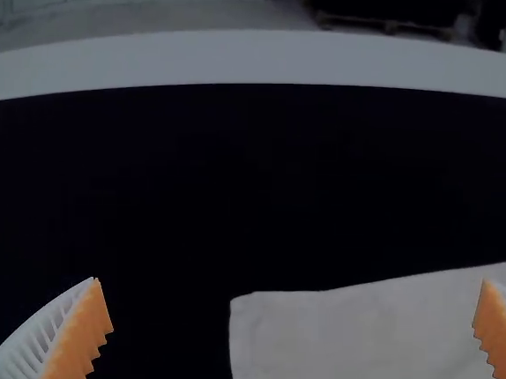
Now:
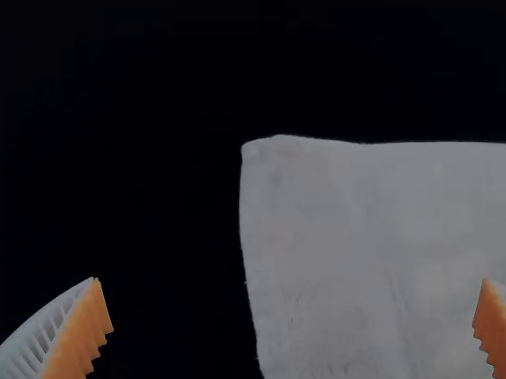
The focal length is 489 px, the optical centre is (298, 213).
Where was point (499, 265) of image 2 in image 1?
[433, 369]
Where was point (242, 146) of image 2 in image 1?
[230, 302]
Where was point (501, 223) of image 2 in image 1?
[436, 337]
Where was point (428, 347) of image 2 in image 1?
out of view
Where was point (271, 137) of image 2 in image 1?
[251, 293]
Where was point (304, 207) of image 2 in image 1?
[276, 343]
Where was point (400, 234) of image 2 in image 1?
[349, 355]
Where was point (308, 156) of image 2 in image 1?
[279, 305]
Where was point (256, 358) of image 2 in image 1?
out of view
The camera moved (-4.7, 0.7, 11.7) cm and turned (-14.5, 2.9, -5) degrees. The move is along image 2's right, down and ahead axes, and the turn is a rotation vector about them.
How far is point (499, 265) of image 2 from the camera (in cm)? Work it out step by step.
Same point in image 1: (433, 369)
Lens distortion: too large to triangulate
Estimated depth ≈ 30.4 cm
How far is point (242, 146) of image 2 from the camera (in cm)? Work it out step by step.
Same point in image 1: (230, 302)
Lens distortion: small
With the camera's turn undone = (230, 302) rotated by (14.5, -2.9, 5) degrees = (203, 170)
Disparity in x = 203 − 242 = -39 px
Pixels from centre = 203 − 298 = -95 px
Depth = (focal length × move right − pixels from centre × move ahead) / disparity = (489 × (-4.7) − (-95) × 11.7) / (-39) = (-2298.3 − (-1111.5)) / (-39) = -1186.8 / (-39) = 30.4 cm
